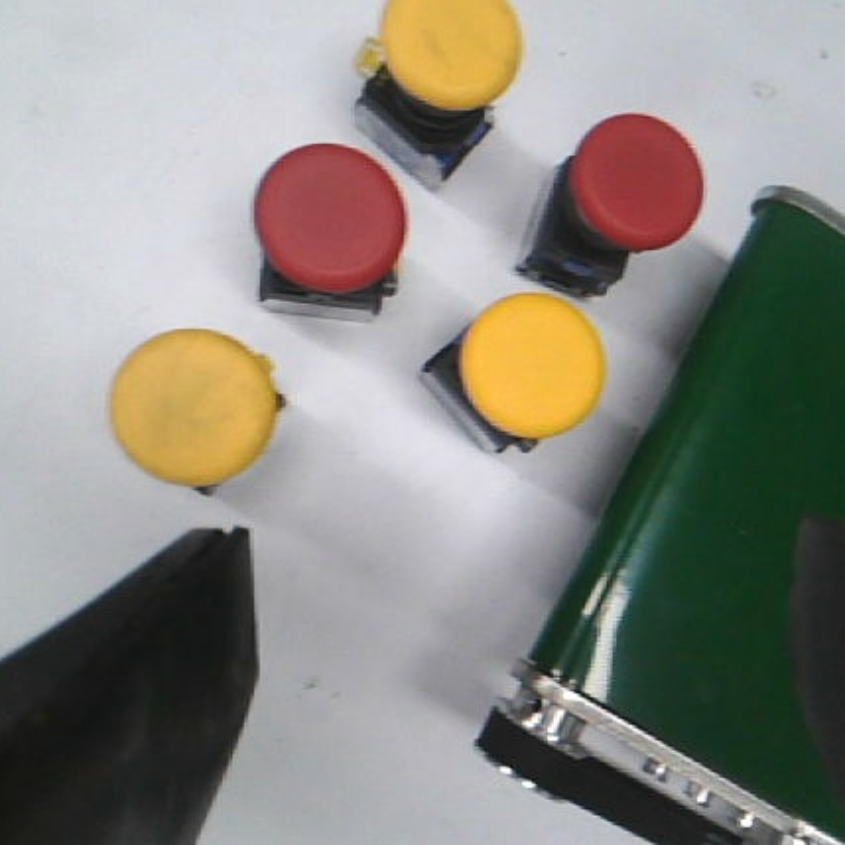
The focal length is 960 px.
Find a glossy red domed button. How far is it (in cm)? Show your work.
Position in the image: (637, 190)
Edges: (588, 133), (686, 231)
Size in pixels = √((686 − 588)² + (231 − 133)²) = 139 px
Physical size ≈ 3.7 cm
Depth = focal length × physical size ÷ size in pixels = 960 × 3.7 ÷ 139 = 25.6 cm
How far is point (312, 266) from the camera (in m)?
0.239
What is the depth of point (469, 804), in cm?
30.6
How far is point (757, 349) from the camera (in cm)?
27.0
